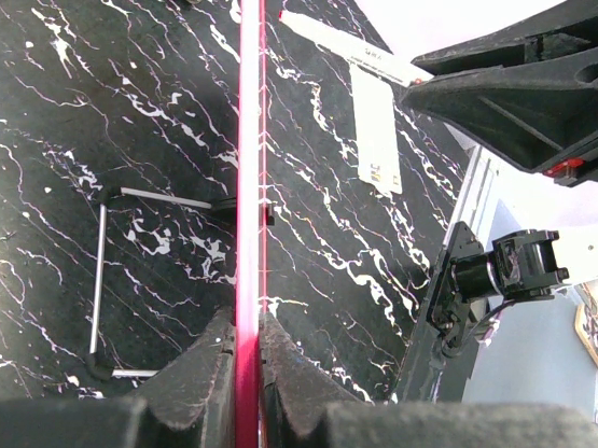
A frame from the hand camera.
Operator: Looking at the image, does the white marker at (367, 56) sit to the right of the end effector? Reply YES or NO.
Robot: YES.
Operator: Would the hand remain short of the white marker at (367, 56) following a 34 centimetres forward move along its axis? Reply YES or NO.
Robot: NO.
